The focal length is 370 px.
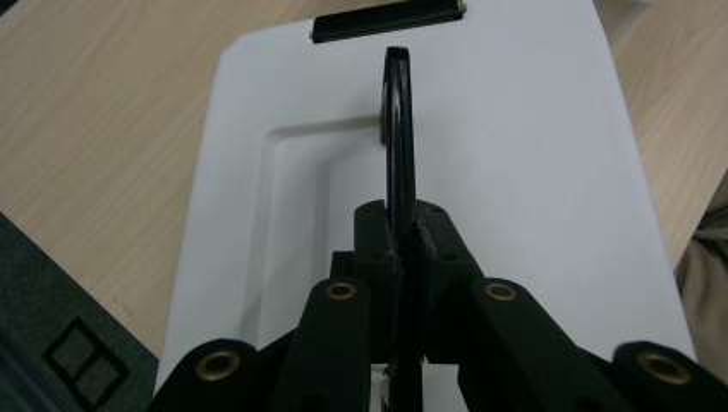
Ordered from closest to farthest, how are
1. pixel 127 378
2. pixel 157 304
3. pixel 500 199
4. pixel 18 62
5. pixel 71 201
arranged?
pixel 500 199
pixel 157 304
pixel 71 201
pixel 18 62
pixel 127 378

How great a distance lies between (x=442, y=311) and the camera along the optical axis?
0.254ft

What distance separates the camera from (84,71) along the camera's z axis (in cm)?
34.5

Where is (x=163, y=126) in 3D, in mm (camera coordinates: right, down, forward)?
(-171, -68, 316)

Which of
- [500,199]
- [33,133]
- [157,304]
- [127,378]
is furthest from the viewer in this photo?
[127,378]

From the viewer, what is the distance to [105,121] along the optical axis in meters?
0.33

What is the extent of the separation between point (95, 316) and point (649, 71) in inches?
50.79

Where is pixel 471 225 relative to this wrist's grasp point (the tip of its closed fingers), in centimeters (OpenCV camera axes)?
(2.7, -0.1, 1.3)

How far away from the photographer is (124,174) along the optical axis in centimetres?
30.8

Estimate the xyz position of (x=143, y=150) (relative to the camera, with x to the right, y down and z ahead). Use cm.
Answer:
(-18.6, -4.7, 31.2)

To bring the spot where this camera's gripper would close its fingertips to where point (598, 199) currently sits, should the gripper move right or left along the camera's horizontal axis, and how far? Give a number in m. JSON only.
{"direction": "right", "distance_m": 0.062}

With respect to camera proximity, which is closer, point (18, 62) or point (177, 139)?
point (177, 139)

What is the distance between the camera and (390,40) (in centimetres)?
16.8

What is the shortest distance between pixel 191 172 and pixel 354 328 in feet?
0.92

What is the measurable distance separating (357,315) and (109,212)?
31.4cm

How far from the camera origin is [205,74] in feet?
1.07

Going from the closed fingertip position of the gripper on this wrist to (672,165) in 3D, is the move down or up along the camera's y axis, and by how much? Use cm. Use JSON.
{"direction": "up", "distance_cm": 3.8}

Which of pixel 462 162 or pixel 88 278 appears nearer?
pixel 462 162

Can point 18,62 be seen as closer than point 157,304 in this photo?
No

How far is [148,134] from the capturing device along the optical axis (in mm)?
316

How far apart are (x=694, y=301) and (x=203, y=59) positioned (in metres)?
0.50

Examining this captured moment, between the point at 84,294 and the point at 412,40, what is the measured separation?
48.91 inches

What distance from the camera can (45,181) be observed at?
0.32m

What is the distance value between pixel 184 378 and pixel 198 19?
0.38 metres

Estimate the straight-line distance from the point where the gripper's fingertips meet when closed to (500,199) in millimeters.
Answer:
40

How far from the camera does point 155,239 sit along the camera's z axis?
0.29m

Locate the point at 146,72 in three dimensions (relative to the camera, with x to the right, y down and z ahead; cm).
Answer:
(-19.7, -12.1, 33.5)
